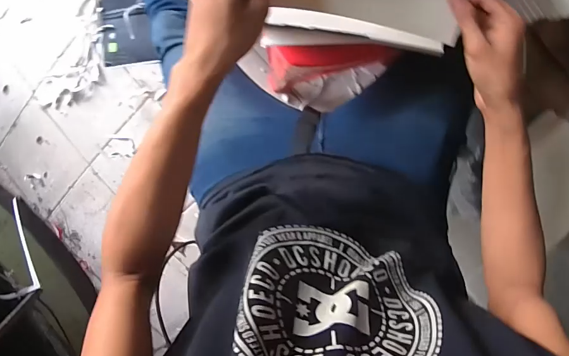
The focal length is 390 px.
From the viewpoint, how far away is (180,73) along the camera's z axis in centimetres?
30.4

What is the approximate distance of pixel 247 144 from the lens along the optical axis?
537 mm

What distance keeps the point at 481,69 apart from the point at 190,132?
267mm

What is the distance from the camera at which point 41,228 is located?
1220mm

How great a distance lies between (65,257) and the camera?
3.831 feet

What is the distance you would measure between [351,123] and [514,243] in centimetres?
25.8

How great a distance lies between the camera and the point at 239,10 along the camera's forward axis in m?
0.282

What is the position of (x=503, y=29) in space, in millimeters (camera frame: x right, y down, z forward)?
(202, -134, 298)

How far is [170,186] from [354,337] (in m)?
0.205

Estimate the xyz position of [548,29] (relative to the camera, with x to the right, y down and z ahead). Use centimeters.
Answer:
(83.3, -45.2, 94.9)

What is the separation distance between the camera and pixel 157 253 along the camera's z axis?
0.378m

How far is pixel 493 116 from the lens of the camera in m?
0.331

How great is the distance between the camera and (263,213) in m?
0.453

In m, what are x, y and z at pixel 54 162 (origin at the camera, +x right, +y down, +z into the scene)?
(-0.810, -0.034, 1.194)

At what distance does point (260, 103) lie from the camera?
1.852ft
